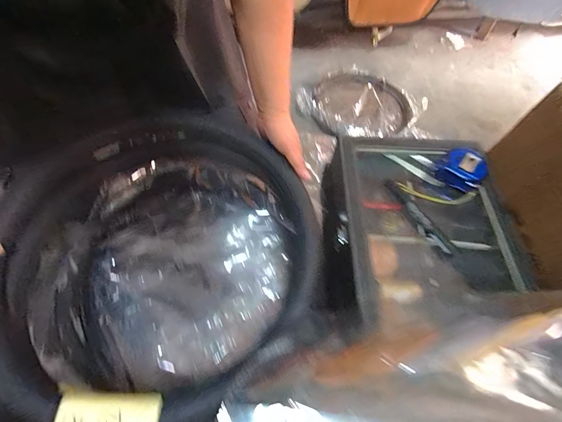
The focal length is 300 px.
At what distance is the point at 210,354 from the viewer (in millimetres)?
520

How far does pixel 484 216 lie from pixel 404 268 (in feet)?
0.489

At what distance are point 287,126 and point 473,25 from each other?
4.725 ft

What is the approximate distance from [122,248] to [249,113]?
0.335 meters

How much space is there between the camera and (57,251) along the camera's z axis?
0.481 metres

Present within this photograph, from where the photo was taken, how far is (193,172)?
0.564 metres

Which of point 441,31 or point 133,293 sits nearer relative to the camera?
point 133,293

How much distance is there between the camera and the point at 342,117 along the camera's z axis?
115.4cm

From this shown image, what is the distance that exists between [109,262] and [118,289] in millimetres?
47

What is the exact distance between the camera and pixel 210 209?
0.574 meters

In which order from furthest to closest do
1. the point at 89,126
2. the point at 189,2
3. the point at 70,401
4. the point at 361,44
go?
the point at 361,44 > the point at 89,126 > the point at 189,2 > the point at 70,401

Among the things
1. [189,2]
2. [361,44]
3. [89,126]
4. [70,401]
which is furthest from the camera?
[361,44]

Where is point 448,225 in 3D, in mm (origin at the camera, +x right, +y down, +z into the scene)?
(271, 23, 489)

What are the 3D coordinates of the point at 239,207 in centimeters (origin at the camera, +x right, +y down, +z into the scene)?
(-7.8, -0.7, 56.7)

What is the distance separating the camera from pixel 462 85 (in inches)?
56.16

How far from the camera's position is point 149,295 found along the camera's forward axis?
0.528m

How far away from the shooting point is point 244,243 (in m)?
0.571

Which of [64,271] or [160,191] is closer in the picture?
[64,271]

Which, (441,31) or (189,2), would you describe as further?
(441,31)

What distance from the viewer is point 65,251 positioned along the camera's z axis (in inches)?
19.14

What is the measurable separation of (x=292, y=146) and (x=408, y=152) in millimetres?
207

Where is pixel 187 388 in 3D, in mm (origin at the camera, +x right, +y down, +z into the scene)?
(-148, 280, 488)

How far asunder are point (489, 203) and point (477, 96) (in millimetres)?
1198
